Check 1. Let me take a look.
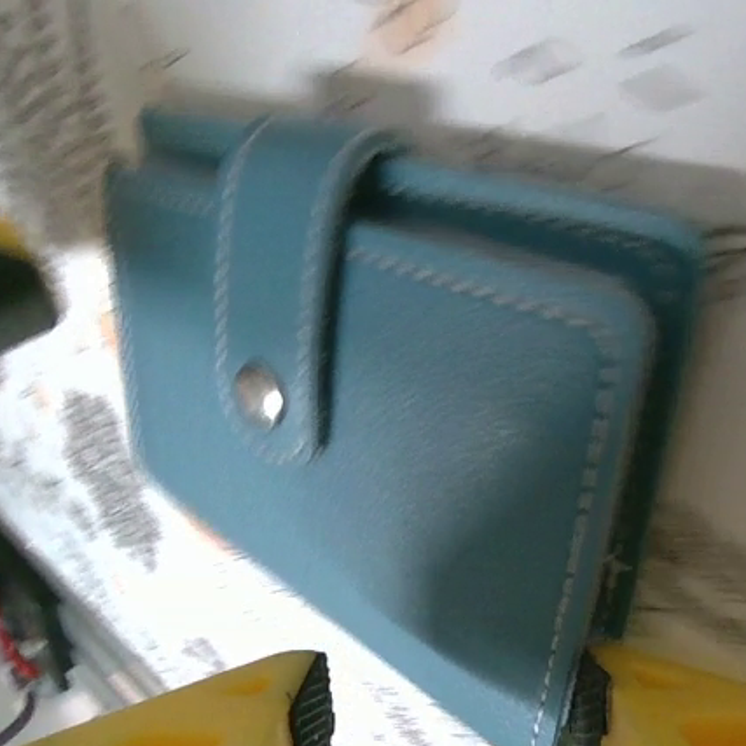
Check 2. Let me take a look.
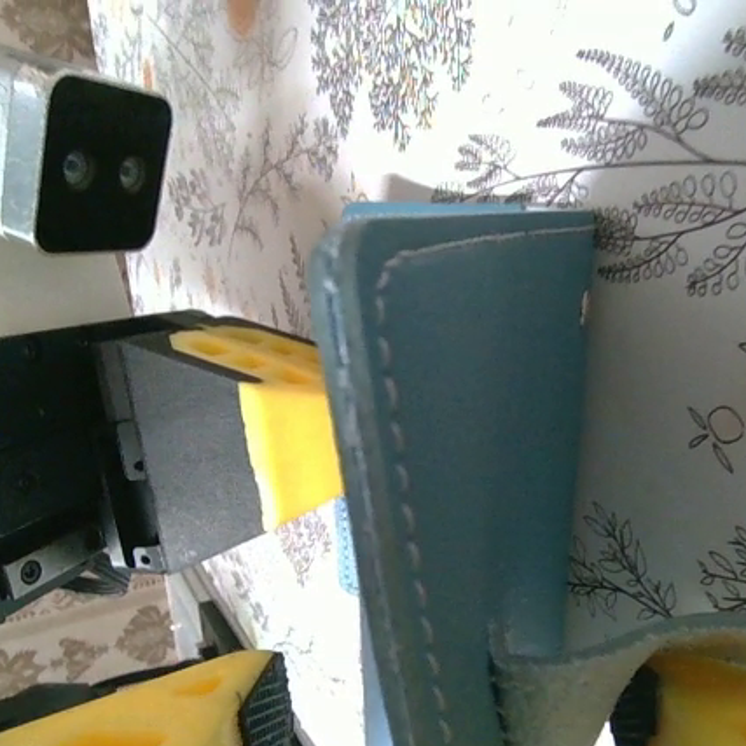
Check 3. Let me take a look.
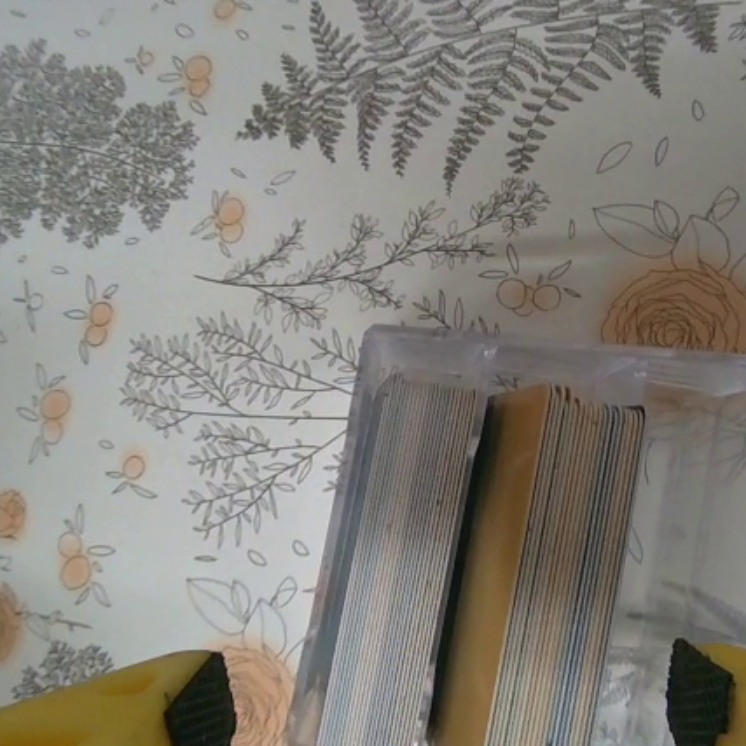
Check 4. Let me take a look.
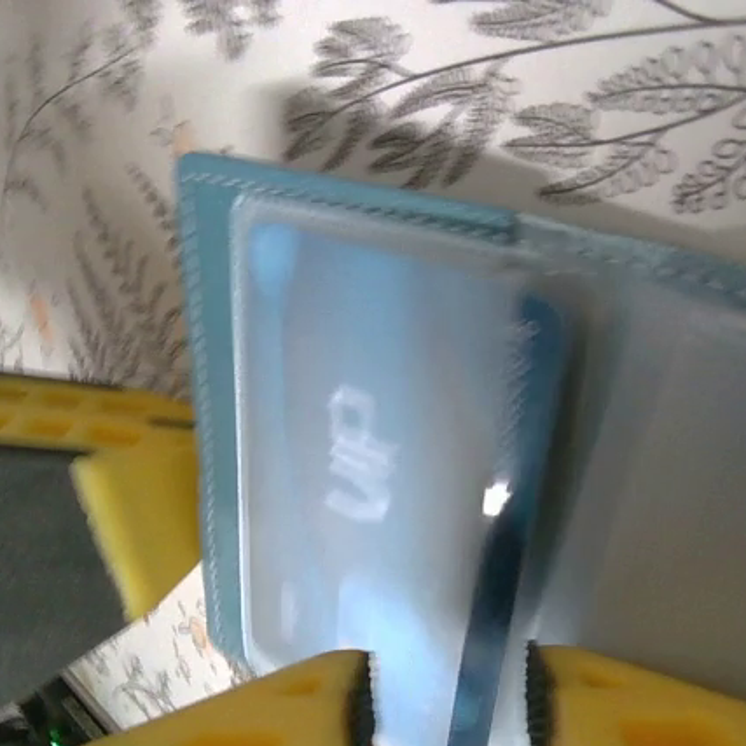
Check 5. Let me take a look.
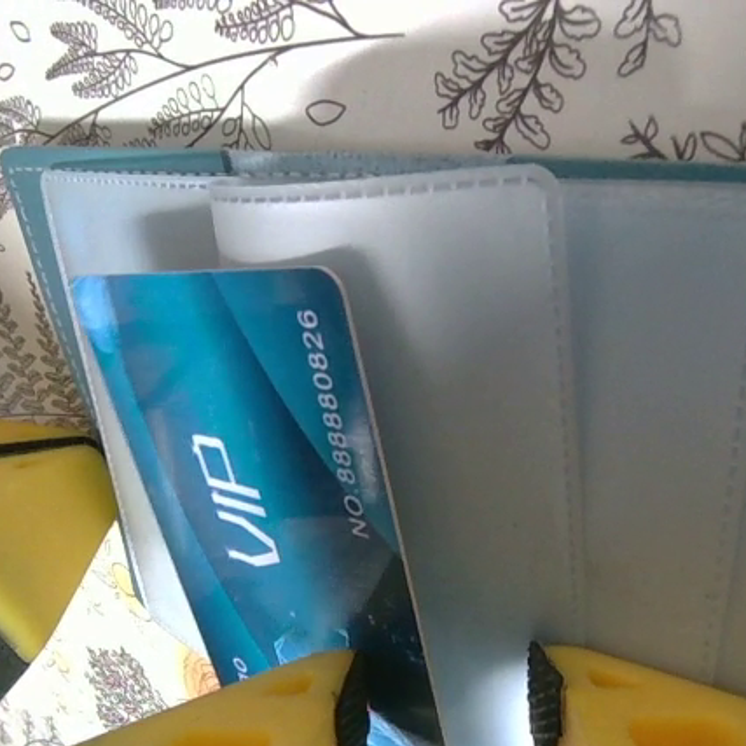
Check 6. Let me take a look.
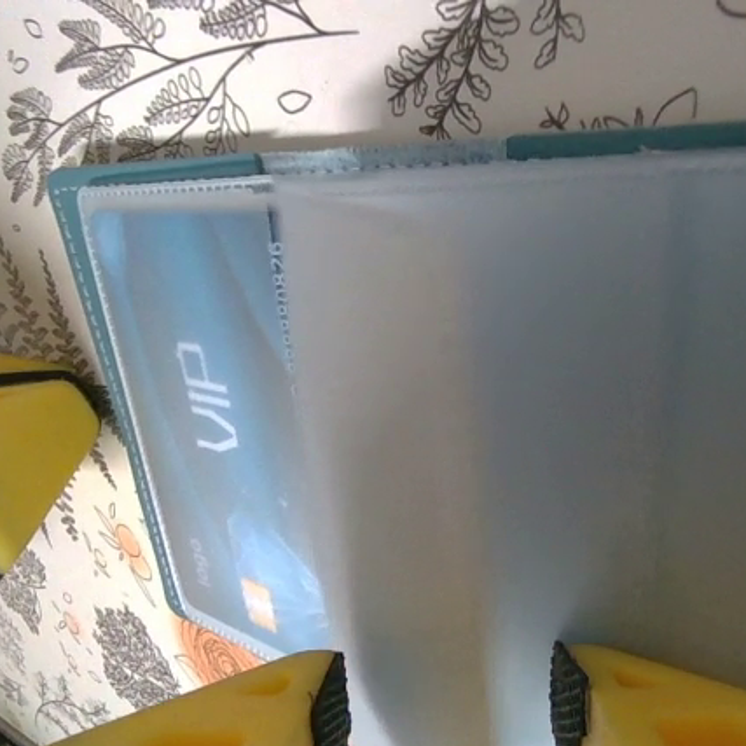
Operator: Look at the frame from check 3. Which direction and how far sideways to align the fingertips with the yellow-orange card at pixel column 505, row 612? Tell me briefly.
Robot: Probably 1.1 cm to the right.
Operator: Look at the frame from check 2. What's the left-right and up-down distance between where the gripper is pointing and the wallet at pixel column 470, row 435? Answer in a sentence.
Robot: Move 0.2 cm to the right and 3.6 cm up to align with the wallet at pixel column 470, row 435.
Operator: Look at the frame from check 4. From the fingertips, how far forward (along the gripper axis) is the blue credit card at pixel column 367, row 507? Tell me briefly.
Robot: 1.8 cm.
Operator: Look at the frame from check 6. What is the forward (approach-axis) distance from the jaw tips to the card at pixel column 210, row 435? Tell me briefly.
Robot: 4.1 cm forward.
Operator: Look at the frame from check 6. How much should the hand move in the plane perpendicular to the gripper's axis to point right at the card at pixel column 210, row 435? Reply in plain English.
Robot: 4.2 cm to the left and 1.7 cm up, then it's aligned.
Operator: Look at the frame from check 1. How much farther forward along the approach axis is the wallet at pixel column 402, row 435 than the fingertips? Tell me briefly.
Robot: Roughly 0.9 cm ahead of the tips.
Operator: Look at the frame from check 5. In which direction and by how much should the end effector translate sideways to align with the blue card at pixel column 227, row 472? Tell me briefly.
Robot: Best guess: 2.9 cm to the left.
